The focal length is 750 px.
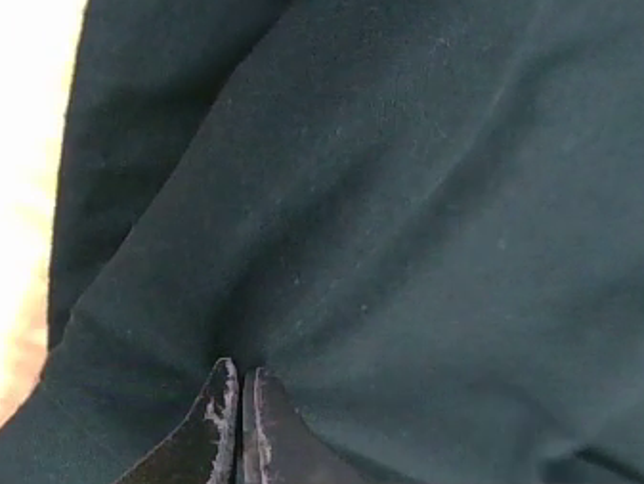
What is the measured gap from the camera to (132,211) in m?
0.167

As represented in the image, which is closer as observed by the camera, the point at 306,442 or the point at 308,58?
the point at 306,442

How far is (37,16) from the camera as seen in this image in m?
0.151

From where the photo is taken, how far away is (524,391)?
0.665ft

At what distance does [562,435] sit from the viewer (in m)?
0.210

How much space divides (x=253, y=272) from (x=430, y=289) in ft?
0.144

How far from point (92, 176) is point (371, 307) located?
70 millimetres

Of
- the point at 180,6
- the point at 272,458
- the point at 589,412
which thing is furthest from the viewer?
the point at 589,412

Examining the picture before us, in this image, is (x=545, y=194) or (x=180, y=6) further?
(x=545, y=194)

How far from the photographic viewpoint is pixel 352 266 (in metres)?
0.170

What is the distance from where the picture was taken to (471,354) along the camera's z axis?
0.193 m

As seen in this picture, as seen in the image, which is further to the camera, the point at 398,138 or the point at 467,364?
the point at 467,364

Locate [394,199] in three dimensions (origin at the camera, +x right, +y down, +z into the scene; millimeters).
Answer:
(16, -9, 168)

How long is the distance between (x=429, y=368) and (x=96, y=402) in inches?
3.25

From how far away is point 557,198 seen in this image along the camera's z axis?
188 mm

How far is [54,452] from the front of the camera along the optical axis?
0.567 feet

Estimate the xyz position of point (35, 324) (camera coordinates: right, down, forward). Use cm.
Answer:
(-6.8, 1.9, 17.2)

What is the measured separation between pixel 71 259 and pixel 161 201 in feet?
0.083

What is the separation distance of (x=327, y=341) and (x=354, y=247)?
0.025 meters

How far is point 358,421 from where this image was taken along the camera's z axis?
189 millimetres

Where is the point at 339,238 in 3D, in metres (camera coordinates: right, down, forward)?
(0.004, -0.001, 0.167)

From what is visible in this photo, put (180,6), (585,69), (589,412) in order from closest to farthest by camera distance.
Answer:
(180,6)
(585,69)
(589,412)
